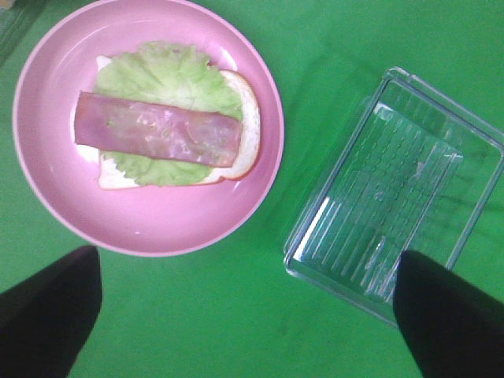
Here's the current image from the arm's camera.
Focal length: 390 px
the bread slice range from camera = 31.2 centimetres
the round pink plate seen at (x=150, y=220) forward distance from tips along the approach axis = 19.8 centimetres
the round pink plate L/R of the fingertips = left
